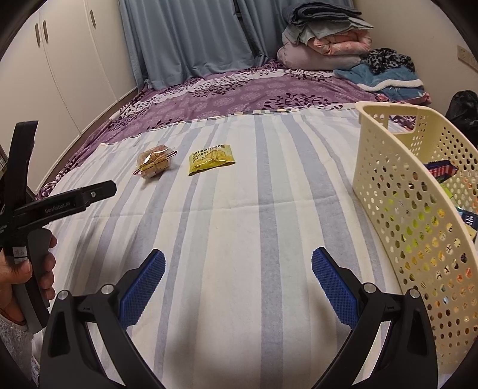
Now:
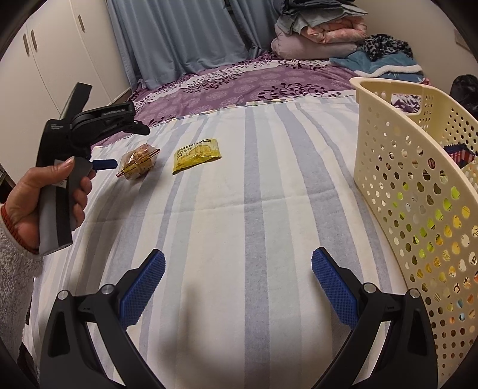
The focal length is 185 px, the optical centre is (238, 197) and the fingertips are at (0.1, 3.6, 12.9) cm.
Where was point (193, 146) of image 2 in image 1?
[208, 150]
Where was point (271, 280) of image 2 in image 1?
[283, 269]
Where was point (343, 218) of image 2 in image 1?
[342, 219]
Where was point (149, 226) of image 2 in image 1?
[167, 221]
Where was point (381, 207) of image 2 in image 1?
[374, 211]
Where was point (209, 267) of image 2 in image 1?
[227, 259]
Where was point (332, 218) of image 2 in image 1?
[334, 220]
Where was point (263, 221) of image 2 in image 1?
[275, 220]
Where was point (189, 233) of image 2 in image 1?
[208, 229]
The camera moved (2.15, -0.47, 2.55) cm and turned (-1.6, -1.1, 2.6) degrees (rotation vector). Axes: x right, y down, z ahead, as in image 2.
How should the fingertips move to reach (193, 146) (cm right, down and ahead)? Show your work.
Same point in image 1: (208, 150)
Lens distortion: too large to triangulate
Depth by eye ≈ 27.0 cm
Right of the camera ≈ -6.9 cm
Down from the camera ≈ -7.8 cm
Offset = (right, down, depth) − fingertips = (-6.9, -7.8, 27.0) − (0.1, 3.6, 12.9) = (-7.0, -11.4, 14.1) cm
If I closed now, would that point be between the fingertips? no
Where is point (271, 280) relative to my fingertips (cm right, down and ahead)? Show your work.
Same point in image 1: (283, 269)
Lens distortion: too large to triangulate
Depth by eye ≈ 13.1 cm
Right of the camera ≈ 2.5 cm
Down from the camera ≈ 6.5 cm
Offset = (right, down, depth) − fingertips = (2.5, 6.5, 13.1) − (0.1, 3.6, 12.9) = (2.4, 2.9, 0.2) cm
If I closed now, would that point be between the fingertips? no
